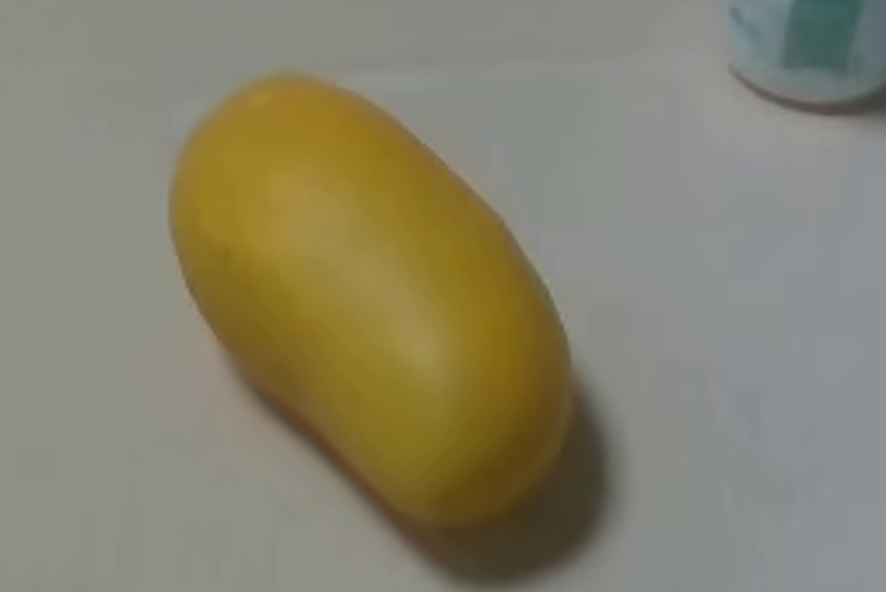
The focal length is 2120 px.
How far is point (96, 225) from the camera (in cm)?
49.5
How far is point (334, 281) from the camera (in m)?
0.416
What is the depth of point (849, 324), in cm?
47.4
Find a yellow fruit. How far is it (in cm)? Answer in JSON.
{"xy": [365, 288], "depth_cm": 41.4}
